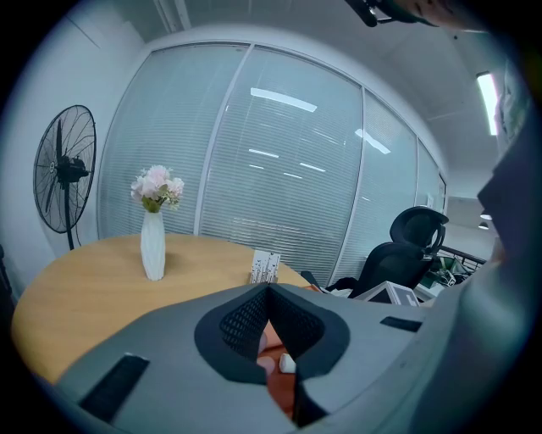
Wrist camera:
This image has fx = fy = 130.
Say how far the spot at [297, 282] is from the spot at [213, 237]. Use cm. Roughly is fine. Return JSON.
=> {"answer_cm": 59}
Does the spot at [300, 148] sit beyond the 200 cm mark from the camera? Return JSON.
=> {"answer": false}
depth check: the spot at [213, 237] vs the spot at [169, 282], which is farther
Return JSON.
=> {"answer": "spot at [213, 237]"}
Please tell me the depth of the spot at [297, 282] as seen from the camera. Use cm. Roughly is fine. Return JSON.
=> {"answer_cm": 49}
Give me the depth of the spot at [282, 114]. Use cm. Roughly is fine. Return JSON.
=> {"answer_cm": 75}
How far is the spot at [356, 124] from where the picture was taken, in cm? Roughly is fine. Return JSON.
=> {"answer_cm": 84}
How far does the camera sit from the spot at [211, 140], in cm? Roughly is fine. Return JSON.
=> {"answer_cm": 70}
